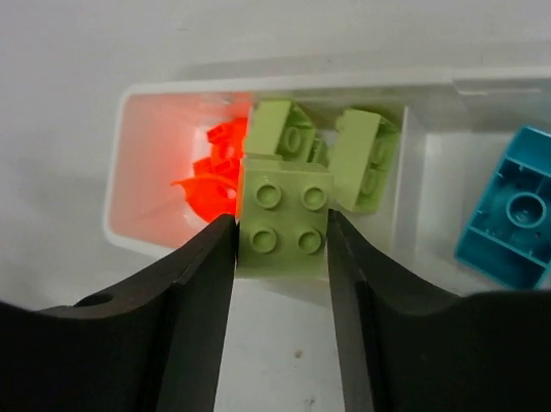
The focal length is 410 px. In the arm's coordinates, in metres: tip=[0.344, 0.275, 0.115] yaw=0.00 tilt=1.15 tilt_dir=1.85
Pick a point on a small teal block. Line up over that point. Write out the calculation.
Small teal block: at (545, 180)
Spot straight below the gripper: (281, 221)
Gap right in the picture ≈ 0.084 m
Gap up in the picture ≈ 0.013 m
Picture right, in the arm's axes = (cos(yaw), sin(yaw)) = (cos(0.00), sin(0.00)) = (1.000, 0.000)
Picture up, in the arm's axes = (-sin(yaw), cos(yaw)) = (0.000, 1.000)
Move = gap right × picture right + gap up × picture up = 0.084 × (1.000, 0.000) + 0.013 × (0.000, 1.000) = (0.084, 0.013) m
Target = tip + move = (0.344, 0.275) + (0.084, 0.013) = (0.428, 0.288) m
Distance to move = √(0.084² + 0.013²) = 0.085 m
Lined up already (within 0.02 m)? 0.085 ≥ 0.02, so no
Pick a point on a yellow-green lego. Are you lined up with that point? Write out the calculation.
Yellow-green lego: at (365, 146)
Spot straight below the gripper: (281, 221)
Gap right in the picture ≈ 0.013 m
Gap up in the picture ≈ 0.037 m
Picture right, in the arm's axes = (cos(yaw), sin(yaw)) = (cos(0.00), sin(0.00)) = (1.000, 0.000)
Picture up, in the arm's axes = (-sin(yaw), cos(yaw)) = (0.000, 1.000)
Move = gap right × picture right + gap up × picture up = 0.013 × (1.000, 0.000) + 0.037 × (0.000, 1.000) = (0.013, 0.037) m
Target = tip + move = (0.344, 0.275) + (0.013, 0.037) = (0.357, 0.312) m
Distance to move = √(0.013² + 0.037²) = 0.039 m
Lined up (within 0.02 m)? 0.039 ≥ 0.02, so no
